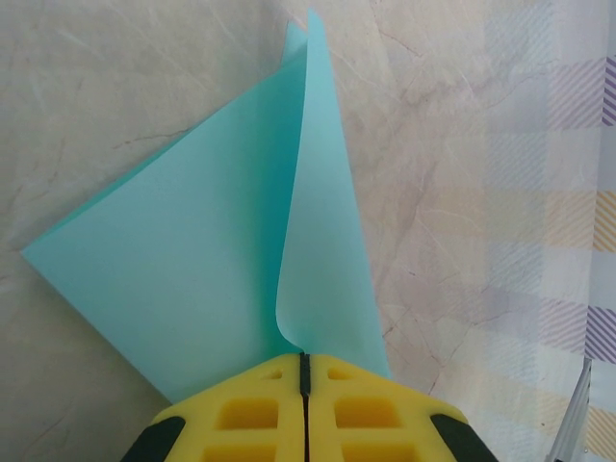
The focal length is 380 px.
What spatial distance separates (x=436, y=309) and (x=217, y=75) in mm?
135

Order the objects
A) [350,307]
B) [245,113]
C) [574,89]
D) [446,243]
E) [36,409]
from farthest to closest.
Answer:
[574,89], [446,243], [350,307], [245,113], [36,409]

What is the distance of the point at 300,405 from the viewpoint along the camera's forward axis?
65 millimetres

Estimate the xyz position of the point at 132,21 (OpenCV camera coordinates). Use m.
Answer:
(-0.030, -0.038, 0.067)

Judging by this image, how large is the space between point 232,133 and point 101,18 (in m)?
0.030

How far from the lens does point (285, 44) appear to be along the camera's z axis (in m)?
0.092

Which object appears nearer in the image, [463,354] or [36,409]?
[36,409]

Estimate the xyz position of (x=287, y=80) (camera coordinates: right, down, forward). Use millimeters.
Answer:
(-4, -37, 91)

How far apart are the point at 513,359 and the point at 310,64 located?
262 millimetres

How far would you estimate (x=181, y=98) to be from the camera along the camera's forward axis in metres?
0.075

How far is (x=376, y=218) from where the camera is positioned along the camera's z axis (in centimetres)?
12.7

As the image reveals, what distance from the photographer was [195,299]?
77 mm

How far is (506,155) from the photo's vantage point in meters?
0.217

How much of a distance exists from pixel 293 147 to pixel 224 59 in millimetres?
24

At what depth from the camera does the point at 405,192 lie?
0.139 metres

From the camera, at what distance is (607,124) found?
508mm

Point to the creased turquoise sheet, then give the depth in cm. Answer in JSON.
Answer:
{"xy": [184, 261], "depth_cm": 7.4}
